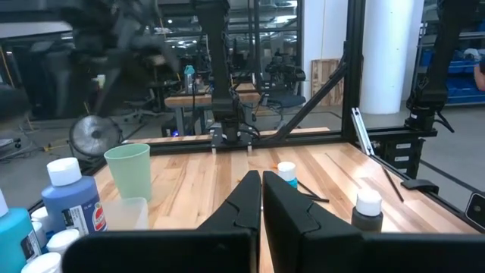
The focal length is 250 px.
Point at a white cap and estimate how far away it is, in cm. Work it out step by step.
Position in the image: (63, 167)
Edges: (61, 159), (67, 184)
Span in the image = √((67 - 61)² + (184 - 159)²) = 26 px
Physical span ≈ 2.8 cm
Depth = focal length · physical span / span in the image = 250 · 2.8 / 26 = 26.9 cm
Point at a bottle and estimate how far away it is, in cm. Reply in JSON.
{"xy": [71, 196], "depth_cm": 25.3}
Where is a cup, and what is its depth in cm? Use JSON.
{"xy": [125, 171], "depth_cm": 45.5}
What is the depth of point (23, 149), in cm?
338.4
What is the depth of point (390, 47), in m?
3.39
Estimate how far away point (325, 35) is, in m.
3.79
